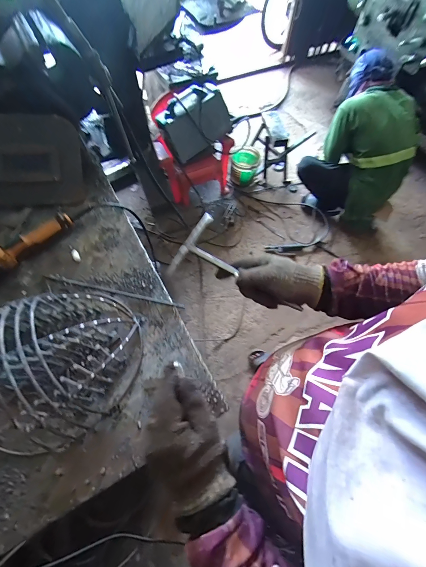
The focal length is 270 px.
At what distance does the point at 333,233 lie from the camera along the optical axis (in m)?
1.642

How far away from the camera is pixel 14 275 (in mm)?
526

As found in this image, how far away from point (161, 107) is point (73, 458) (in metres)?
1.645

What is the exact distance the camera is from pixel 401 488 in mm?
157

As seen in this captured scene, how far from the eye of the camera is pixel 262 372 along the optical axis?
1.312ft

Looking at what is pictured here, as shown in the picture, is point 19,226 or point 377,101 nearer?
point 19,226

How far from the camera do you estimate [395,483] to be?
161mm

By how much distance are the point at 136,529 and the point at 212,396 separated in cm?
106.6

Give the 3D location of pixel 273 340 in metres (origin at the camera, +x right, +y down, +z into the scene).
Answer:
(0.307, 0.293, 1.353)

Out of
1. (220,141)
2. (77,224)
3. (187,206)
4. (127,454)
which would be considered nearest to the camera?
(127,454)

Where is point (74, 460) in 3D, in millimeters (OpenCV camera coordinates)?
(-199, 255, 382)

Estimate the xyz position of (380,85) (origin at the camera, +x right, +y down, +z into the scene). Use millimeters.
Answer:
(844, -1000, 1338)

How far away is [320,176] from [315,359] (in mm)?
1355

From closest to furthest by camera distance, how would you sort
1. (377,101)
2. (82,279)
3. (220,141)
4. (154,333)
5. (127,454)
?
(127,454), (154,333), (82,279), (377,101), (220,141)

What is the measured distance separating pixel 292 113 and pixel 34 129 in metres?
2.213

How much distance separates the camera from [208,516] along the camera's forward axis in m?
0.276

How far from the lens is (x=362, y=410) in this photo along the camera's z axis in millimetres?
203

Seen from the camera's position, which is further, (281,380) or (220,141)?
(220,141)

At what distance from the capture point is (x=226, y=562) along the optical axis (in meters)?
0.255

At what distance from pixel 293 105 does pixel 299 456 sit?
265.3 cm

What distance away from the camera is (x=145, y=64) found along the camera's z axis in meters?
1.120

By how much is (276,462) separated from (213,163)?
5.356 ft

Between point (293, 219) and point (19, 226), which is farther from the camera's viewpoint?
point (293, 219)
